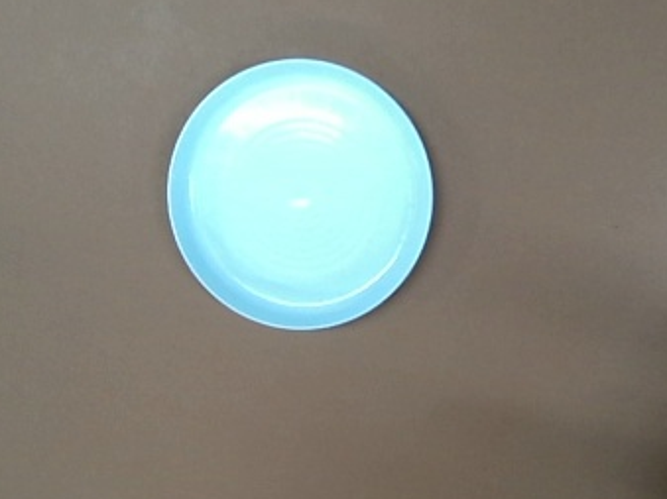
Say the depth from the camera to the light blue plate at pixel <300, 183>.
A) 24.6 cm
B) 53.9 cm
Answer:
B)
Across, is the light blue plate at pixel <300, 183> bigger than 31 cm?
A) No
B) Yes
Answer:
A)
